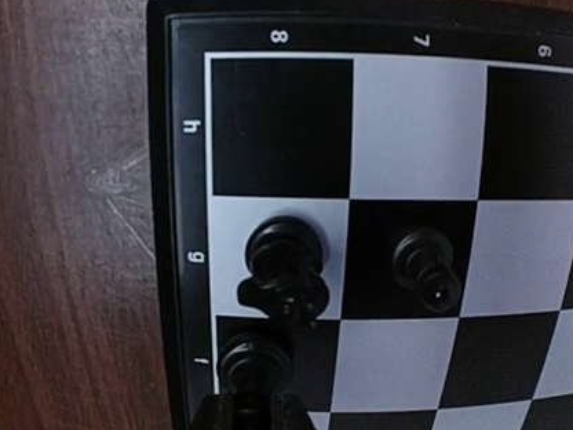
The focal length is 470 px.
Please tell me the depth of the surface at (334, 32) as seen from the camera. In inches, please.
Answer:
3.7
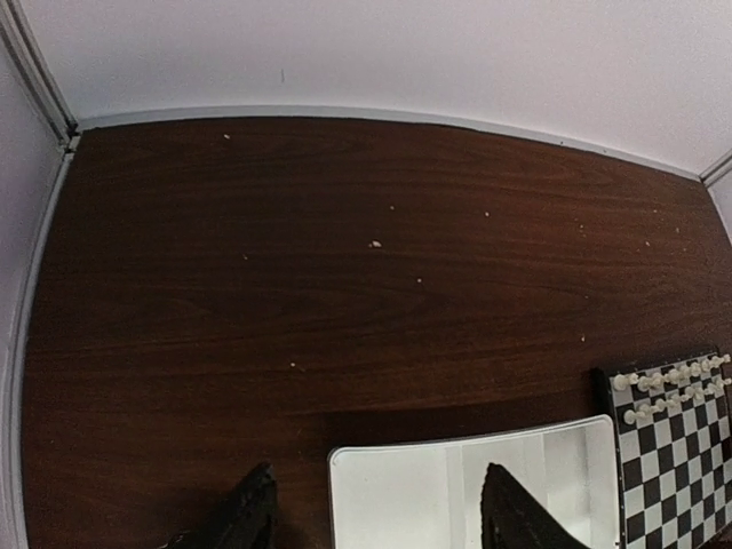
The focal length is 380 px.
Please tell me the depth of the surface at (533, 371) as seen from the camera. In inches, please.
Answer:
14.1
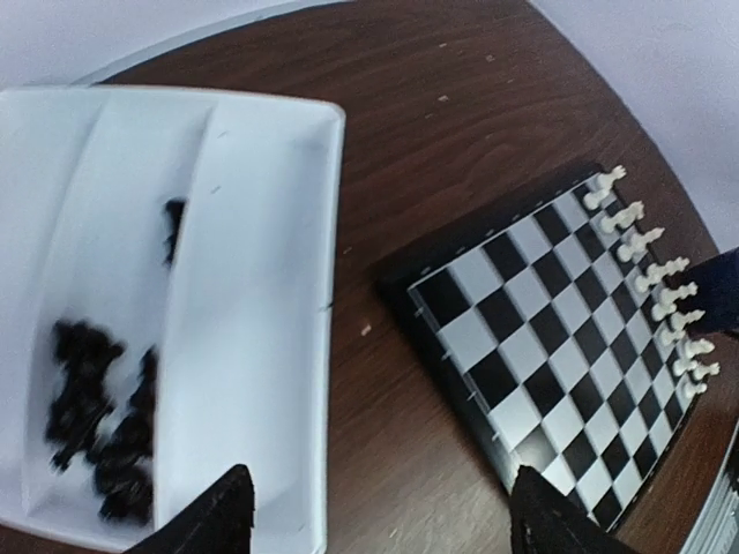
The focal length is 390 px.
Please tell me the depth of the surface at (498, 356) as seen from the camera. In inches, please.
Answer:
9.7
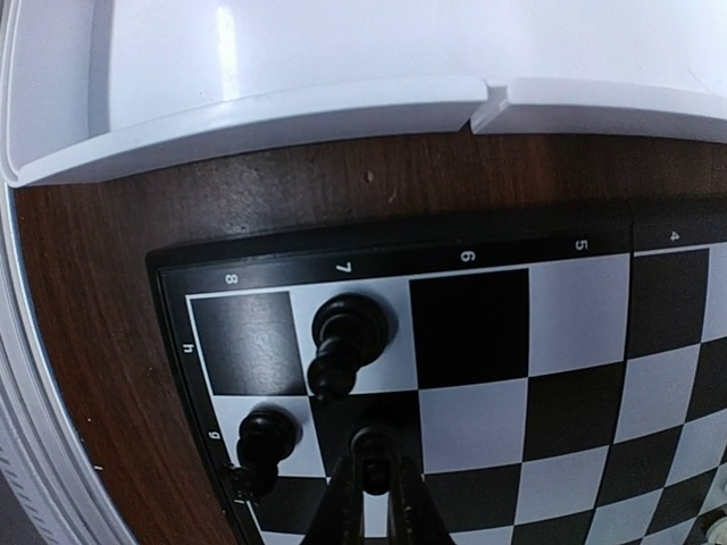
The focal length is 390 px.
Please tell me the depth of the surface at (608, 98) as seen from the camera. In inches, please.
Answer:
2.4
